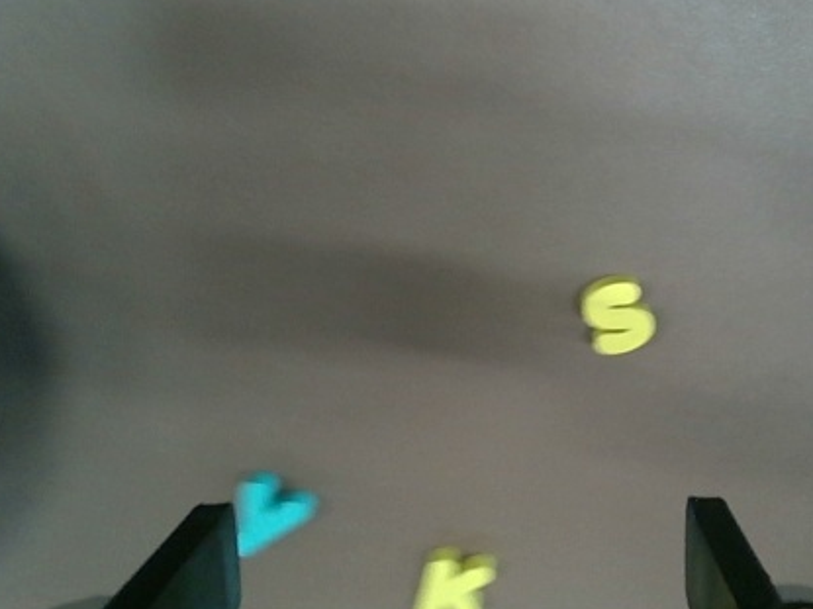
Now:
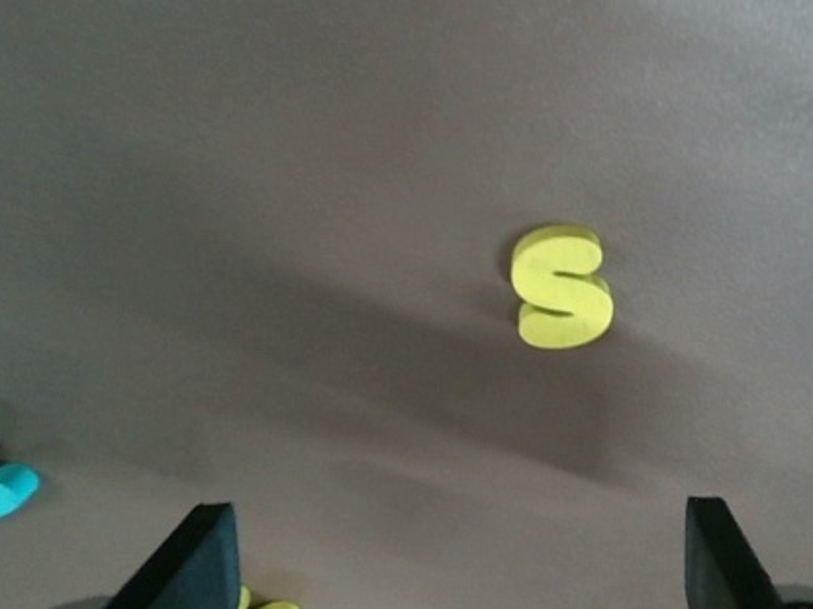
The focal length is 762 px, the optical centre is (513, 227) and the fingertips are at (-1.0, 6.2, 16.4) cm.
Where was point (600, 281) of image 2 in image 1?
[644, 305]
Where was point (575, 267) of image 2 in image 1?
[624, 301]
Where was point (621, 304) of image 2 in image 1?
[658, 318]
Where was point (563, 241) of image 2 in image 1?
[613, 286]
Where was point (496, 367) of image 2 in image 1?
[583, 372]
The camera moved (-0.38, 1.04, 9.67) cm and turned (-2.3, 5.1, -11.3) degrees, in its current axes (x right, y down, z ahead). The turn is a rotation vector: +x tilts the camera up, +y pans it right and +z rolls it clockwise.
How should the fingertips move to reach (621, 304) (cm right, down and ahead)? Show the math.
Same point in image 1: (658, 318)
Lens distortion: small
Corrected for the turn = (658, 318) rotated by (2.3, -5.1, 11.3) degrees = (571, 306)
Disparity in x = 571 - 621 = -50 px
Pixels from centre = 571 - 513 = 58 px
Depth = (focal length · move right - pixels from centre · move ahead) / disparity = (762 · (-0.38) - 58 · 9.67) / (-50) = (-289.56 - 560.86) / (-50) = -850.42 / (-50) = 17.0 cm
Right of the camera = (x - centre x) · depth / focal length = (621 - 513) · 17.0 / 762 = 2.4 cm
Down from the camera = (y - centre y) · depth / focal length = (304 - 227) · 17.0 / 762 = 1.7 cm
From the fingertips = (right, down, depth) - fingertips = (2.4, 1.7, 17.0) - (-1.0, 6.2, 16.4) = (3.4, -4.5, 0.6) cm
Would the fingertips close on that exact spot? no
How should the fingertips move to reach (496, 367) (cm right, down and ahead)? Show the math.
Same point in image 1: (583, 372)
Lens distortion: small
Corrected for the turn = (583, 372) rotated by (2.3, -5.1, 11.3) degrees = (489, 345)
Disparity in y = 345 - 367 = -22 px
Pixels from centre = 345 - 227 = 118 px
Depth = (focal length · move down - pixels from centre · move ahead) / disparity = (762 · 1.04 - 118 · 9.67) / (-22) = (792.48 - 1141.06) / (-22) = -348.58 / (-22) = 15.8 cm
Right of the camera = (x - centre x) · depth / focal length = (496 - 513) · 15.8 / 762 = -0.4 cm
Down from the camera = (y - centre y) · depth / focal length = (367 - 227) · 15.8 / 762 = 2.9 cm
From the fingertips = (right, down, depth) - fingertips = (-0.4, 2.9, 15.8) - (-1.0, 6.2, 16.4) = (0.6, -3.3, -0.6) cm
Would the fingertips close on that exact spot? no
